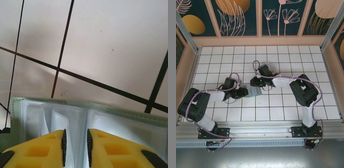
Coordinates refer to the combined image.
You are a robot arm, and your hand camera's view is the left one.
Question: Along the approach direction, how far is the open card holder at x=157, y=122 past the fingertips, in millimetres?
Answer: 7 mm

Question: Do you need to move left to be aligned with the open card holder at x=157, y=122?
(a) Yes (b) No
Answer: b

